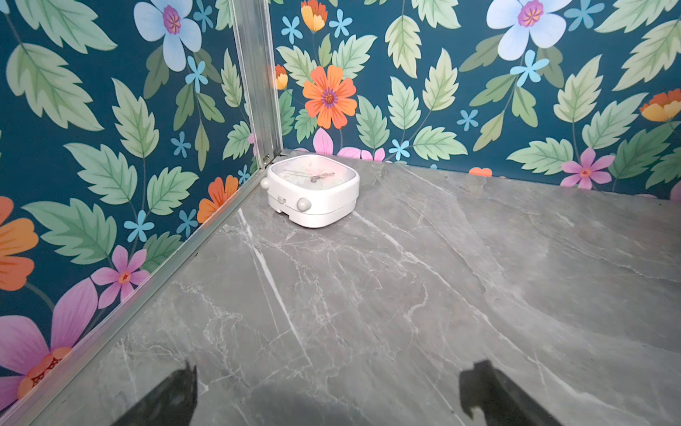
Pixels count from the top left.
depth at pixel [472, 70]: 15.3 inches.
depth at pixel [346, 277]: 10.6 inches.
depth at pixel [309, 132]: 19.6 inches.
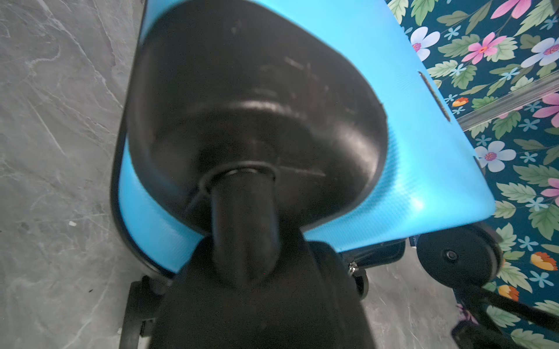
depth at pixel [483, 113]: 23.3 inches.
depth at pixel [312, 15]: 3.0 inches.
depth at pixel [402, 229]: 3.1 inches.
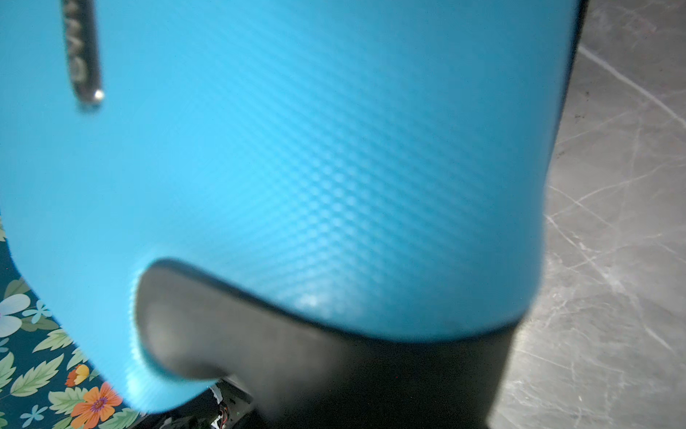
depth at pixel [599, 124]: 6.7 inches.
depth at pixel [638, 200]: 6.5 inches.
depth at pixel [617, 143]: 6.6 inches.
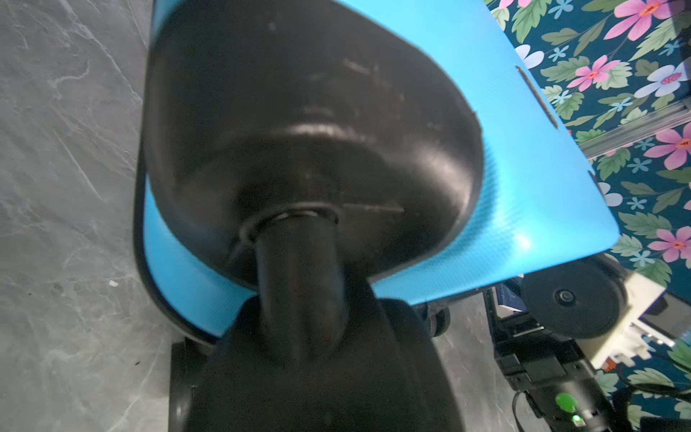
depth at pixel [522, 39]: 17.1 inches.
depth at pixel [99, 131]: 8.6 inches.
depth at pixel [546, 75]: 19.1 inches.
